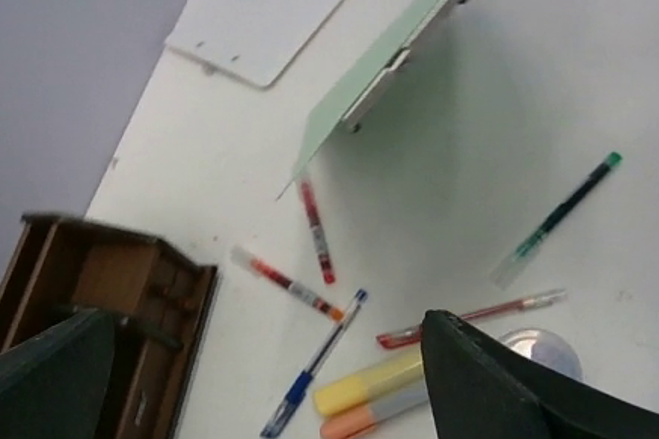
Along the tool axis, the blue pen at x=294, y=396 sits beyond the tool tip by 14 centimeters.
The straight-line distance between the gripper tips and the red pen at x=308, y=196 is 44 centimeters.
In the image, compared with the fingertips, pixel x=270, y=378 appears lower.
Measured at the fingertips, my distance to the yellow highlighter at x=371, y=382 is 33 centimeters.
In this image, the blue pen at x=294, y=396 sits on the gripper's right.
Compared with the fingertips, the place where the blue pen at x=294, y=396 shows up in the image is lower.
